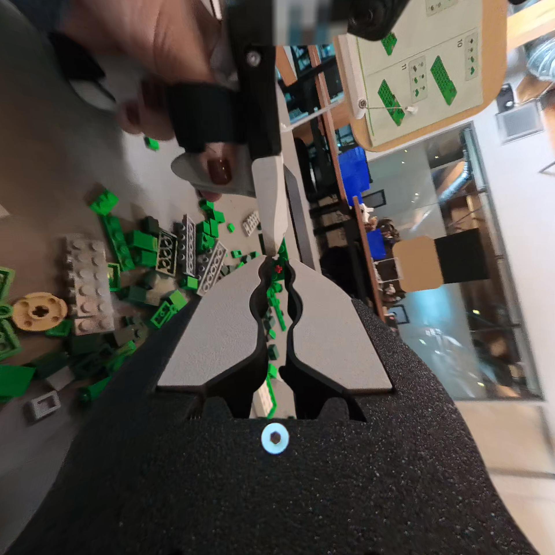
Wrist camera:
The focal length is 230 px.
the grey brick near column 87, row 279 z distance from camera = 4 in
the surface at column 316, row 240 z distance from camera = 164 in
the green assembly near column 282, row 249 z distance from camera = 6 in
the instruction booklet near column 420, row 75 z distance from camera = 14 in
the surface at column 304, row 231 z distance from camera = 22 in
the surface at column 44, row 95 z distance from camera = 5 in
